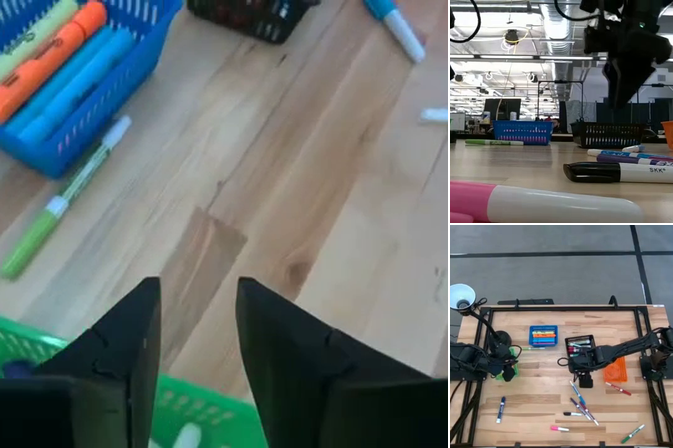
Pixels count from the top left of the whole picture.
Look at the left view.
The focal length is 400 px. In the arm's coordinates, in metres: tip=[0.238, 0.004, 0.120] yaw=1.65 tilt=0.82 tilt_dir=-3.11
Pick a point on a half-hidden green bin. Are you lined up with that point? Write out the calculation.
Half-hidden green bin: pixel (0, 361)
Where the gripper would land if lowered vertically: (173, 368)
Error right in the image ≈ -0.093 m
Error up in the image ≈ 0.001 m
Image right, in the arm's axes = (cos(yaw), sin(yaw)) = (cos(1.65), sin(1.65)) = (-0.079, 0.997)
Image up, in the arm's axes = (-sin(yaw), cos(yaw)) = (-0.997, -0.079)
Move = error right * image right + error up * image up = -0.093 * (-0.079, 0.997) + 0.001 * (-0.997, -0.079) = (0.006, -0.093) m
New position = tip + move = (0.238, 0.004) + (0.006, -0.093) = (0.244, -0.089) m
Length of the move = sqrt(0.006^2 + (-0.093)^2) = 0.093 m
Lined up (within 0.02 m)? 0.093 >= 0.02, so no
